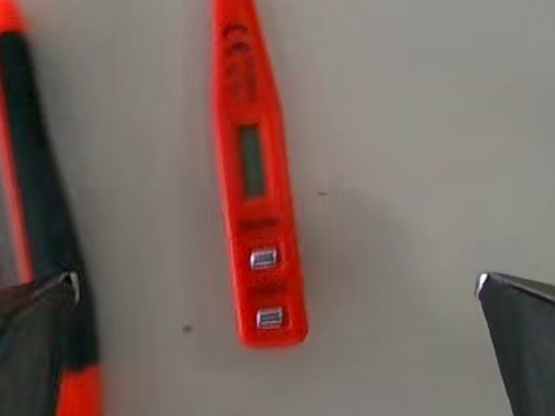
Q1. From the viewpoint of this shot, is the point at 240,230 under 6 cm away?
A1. No

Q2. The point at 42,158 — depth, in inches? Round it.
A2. 5

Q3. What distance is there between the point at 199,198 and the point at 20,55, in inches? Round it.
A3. 2

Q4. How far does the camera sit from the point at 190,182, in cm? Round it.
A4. 13

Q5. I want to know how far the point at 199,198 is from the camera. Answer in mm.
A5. 128

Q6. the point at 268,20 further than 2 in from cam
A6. Yes

